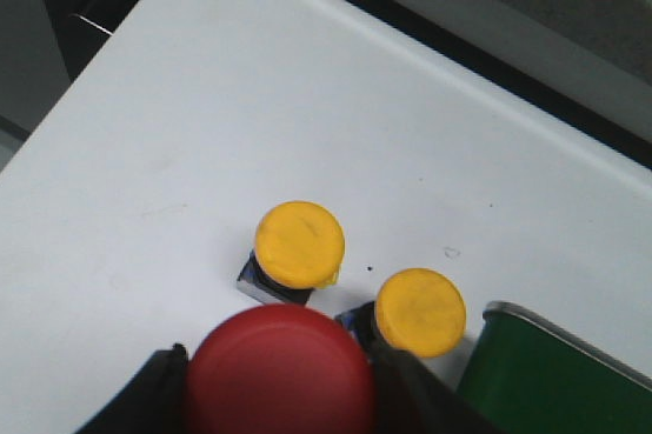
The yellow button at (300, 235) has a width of 4 centimetres.
